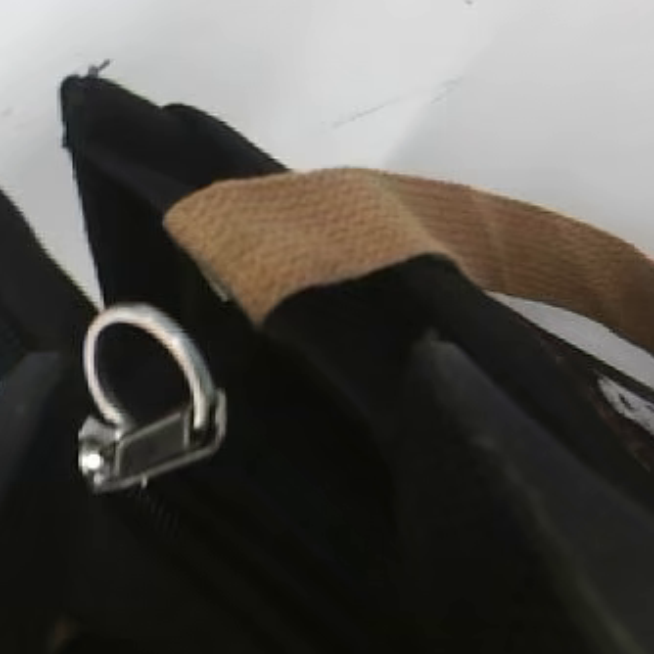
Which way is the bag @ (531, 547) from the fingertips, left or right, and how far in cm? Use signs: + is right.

2.3

